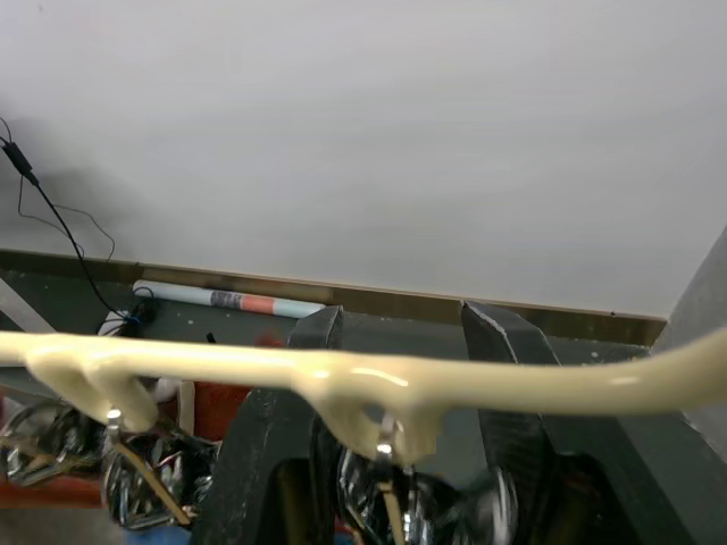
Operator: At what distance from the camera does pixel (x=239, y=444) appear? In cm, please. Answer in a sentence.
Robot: In camera coordinates, pixel (x=239, y=444) has a depth of 6.1cm.
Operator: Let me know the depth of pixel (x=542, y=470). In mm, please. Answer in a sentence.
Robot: The z-distance from the camera to pixel (x=542, y=470) is 66mm.
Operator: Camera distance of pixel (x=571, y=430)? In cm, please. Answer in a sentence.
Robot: Pixel (x=571, y=430) sits 6.6cm from the camera.
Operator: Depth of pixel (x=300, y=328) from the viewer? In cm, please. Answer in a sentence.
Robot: Looking through the camera, pixel (x=300, y=328) is about 8.3cm away.
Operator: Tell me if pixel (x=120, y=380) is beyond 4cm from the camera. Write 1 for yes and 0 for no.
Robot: 1
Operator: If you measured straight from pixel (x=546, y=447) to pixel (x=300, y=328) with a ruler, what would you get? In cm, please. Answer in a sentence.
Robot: The vector from pixel (x=546, y=447) to pixel (x=300, y=328) has a length of 4.6cm.
